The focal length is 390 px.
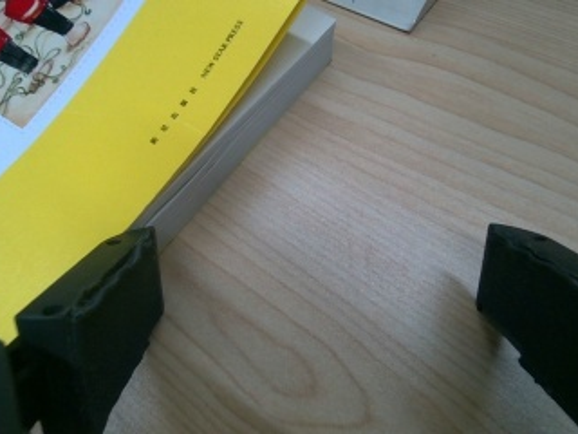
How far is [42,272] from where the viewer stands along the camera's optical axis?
3.49 inches

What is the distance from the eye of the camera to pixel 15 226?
0.341 feet

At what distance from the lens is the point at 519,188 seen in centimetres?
11.9

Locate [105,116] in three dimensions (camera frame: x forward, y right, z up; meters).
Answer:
(0.113, -0.053, 0.029)

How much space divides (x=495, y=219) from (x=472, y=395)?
50 mm

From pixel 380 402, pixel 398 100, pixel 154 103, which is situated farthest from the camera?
pixel 398 100

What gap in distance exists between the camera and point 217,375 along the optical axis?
9.3 cm

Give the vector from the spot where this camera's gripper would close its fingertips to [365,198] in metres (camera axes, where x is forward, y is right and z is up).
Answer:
(0.005, 0.015, 0.012)

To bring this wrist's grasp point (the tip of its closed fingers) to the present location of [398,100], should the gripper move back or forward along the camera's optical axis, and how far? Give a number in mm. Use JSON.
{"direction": "forward", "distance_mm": 24}

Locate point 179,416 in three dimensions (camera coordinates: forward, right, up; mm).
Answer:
(88, -25, -45)

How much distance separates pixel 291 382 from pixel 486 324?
51 millimetres

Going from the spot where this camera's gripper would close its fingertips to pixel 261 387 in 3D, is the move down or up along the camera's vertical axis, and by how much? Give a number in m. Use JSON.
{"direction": "down", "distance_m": 0.033}

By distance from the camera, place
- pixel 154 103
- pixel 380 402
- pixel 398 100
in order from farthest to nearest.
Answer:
pixel 398 100 > pixel 154 103 > pixel 380 402

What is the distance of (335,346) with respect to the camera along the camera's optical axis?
3.79 inches

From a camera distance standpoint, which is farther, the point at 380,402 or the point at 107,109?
the point at 107,109

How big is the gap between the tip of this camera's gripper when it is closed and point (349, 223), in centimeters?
1.0

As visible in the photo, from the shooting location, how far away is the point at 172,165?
4.06 inches

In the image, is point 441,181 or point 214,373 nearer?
point 214,373

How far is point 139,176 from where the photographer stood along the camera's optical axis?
104 mm

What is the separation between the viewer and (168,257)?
10.7cm

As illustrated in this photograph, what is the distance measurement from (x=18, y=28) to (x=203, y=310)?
0.114 meters

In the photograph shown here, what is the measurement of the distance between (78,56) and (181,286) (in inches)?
3.17

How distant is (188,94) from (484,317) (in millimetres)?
99

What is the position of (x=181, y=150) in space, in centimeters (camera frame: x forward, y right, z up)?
(10.4, -2.9, 1.8)

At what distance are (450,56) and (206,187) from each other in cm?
10.5

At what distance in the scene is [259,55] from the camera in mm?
111
